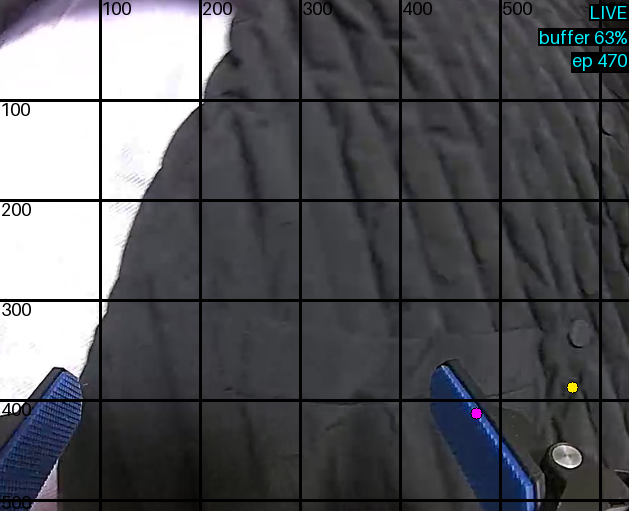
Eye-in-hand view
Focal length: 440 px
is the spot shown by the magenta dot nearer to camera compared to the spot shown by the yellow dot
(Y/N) Y.
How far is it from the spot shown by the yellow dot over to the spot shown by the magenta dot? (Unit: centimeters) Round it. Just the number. 15
